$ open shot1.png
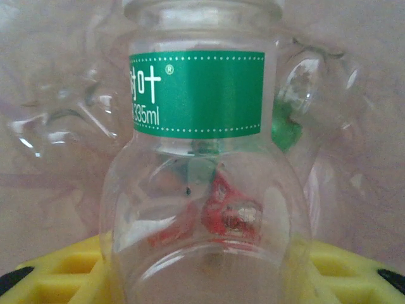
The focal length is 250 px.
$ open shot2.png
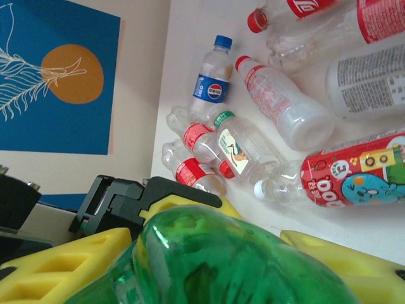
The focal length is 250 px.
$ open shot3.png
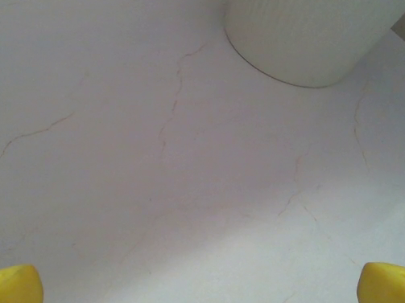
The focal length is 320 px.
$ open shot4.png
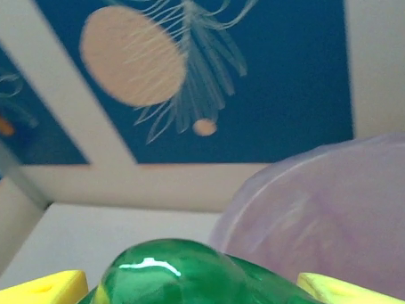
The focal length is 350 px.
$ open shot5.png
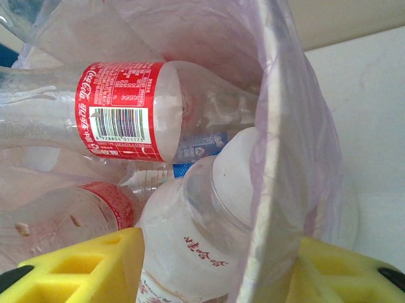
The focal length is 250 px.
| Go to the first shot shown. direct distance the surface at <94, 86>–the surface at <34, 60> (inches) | 1.1 |
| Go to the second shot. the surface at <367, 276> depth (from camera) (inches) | 2.4 |
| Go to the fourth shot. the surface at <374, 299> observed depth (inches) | 3.0 |
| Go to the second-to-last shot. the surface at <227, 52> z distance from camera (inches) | 18.5 |
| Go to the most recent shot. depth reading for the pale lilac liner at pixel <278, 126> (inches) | 2.5 |
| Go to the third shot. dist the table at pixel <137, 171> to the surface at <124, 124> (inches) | 2.5 |
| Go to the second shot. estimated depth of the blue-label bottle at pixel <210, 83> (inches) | 17.2 |
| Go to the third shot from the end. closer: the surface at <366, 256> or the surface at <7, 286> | surface at <7, 286> |
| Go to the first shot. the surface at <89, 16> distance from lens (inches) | 4.4 |
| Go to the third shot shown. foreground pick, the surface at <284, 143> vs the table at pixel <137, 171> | table at pixel <137, 171> |
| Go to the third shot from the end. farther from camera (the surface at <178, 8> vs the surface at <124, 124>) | surface at <178, 8> |
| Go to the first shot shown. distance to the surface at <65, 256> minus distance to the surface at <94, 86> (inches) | -2.3 |
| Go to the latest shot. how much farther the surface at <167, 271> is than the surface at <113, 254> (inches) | 2.6 |
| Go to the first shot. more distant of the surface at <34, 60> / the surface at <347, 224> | surface at <347, 224> |
